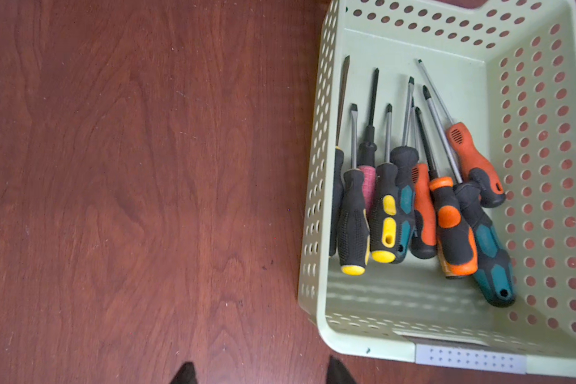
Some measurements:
> Which side of the gripper, from the camera's view, would an incorrect description put the screwdriver @ x=352, y=227 on, left or right?
left
> Turned upside down, would this picture show the screwdriver @ x=352, y=227 on the gripper's left?
yes
